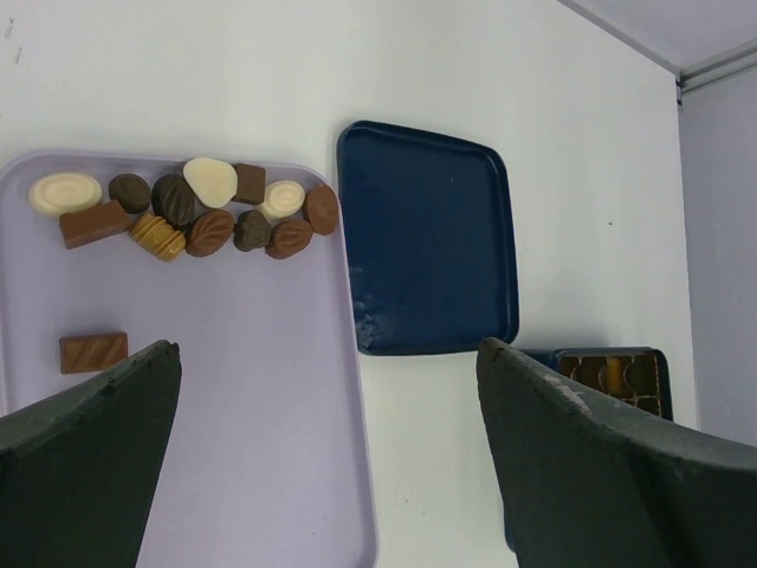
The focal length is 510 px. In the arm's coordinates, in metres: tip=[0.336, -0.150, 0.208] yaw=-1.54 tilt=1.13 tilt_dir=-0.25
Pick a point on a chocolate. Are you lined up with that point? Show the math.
Chocolate: at (101, 221)
Spot straight below the gripper: (168, 362)
Error right in the image ≈ -0.046 m
Error up in the image ≈ 0.077 m
Image right, in the arm's axes = (cos(yaw), sin(yaw)) = (cos(-1.54), sin(-1.54)) = (0.031, -1.000)
Image up, in the arm's axes = (-sin(yaw), cos(yaw)) = (1.000, 0.031)
Move = error right × image right + error up × image up = -0.046 × (0.031, -1.000) + 0.077 × (1.000, 0.031) = (0.076, 0.048) m
Target = tip + move = (0.336, -0.150) + (0.076, 0.048) = (0.412, -0.102) m
Distance to move = √(0.076² + 0.048²) = 0.090 m
Lined up (within 0.02 m)? 0.090 ≥ 0.02, so no
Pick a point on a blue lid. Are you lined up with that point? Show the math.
Blue lid: at (424, 194)
Spot straight below the gripper: (168, 362)
Error right in the image ≈ 0.208 m
Error up in the image ≈ 0.144 m
Image right, in the arm's axes = (cos(yaw), sin(yaw)) = (cos(-1.54), sin(-1.54)) = (0.031, -1.000)
Image up, in the arm's axes = (-sin(yaw), cos(yaw)) = (1.000, 0.031)
Move = error right × image right + error up × image up = 0.208 × (0.031, -1.000) + 0.144 × (1.000, 0.031) = (0.150, -0.204) m
Target = tip + move = (0.336, -0.150) + (0.150, -0.204) = (0.486, -0.354) m
Distance to move = √(0.150² + (-0.204)²) = 0.253 m
Lined up (within 0.02 m)? 0.253 ≥ 0.02, so no
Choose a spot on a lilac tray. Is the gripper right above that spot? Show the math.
Lilac tray: at (264, 503)
Spot straight below the gripper: (168, 362)
Error right in the image ≈ 0.067 m
Error up in the image ≈ -0.092 m
Image right, in the arm's axes = (cos(yaw), sin(yaw)) = (cos(-1.54), sin(-1.54)) = (0.031, -1.000)
Image up, in the arm's axes = (-sin(yaw), cos(yaw)) = (1.000, 0.031)
Move = error right × image right + error up × image up = 0.067 × (0.031, -1.000) + (-0.092) × (1.000, 0.031) = (-0.090, -0.070) m
Target = tip + move = (0.336, -0.150) + (-0.090, -0.070) = (0.246, -0.220) m
Distance to move = √((-0.090)² + (-0.070)²) = 0.114 m
Lined up (within 0.02 m)? 0.114 ≥ 0.02, so no
